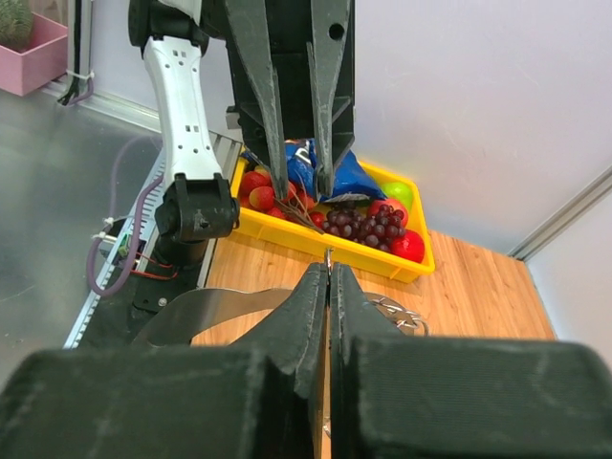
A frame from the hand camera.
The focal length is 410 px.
Question: I'd like the distance from the camera to the spot at (146, 77).
Answer: It's about 737 millimetres away.

Question: Please estimate how far the spot at (41, 172) lies from the spot at (146, 77).
Answer: About 250 millimetres apart.

Question: Is the spot at (41, 172) more remote from the camera than the spot at (441, 214)? Write 1 for yes and 0 for no.
Answer: 0

Question: From the camera's point of view, is the spot at (247, 124) more than 120 millimetres away? Write 1 for yes and 0 for no.
Answer: 1

Question: Which is the more faraway one, the spot at (152, 73) or the spot at (9, 30)?
Answer: The spot at (9, 30) is the farther one.

Question: What is the Euclidean distance between the spot at (459, 157) and the spot at (9, 30)?
Answer: My estimate is 806 millimetres.

Question: What's the straight distance from the spot at (441, 214) over to the spot at (247, 124)?
Answer: Roughly 772 millimetres in a straight line.

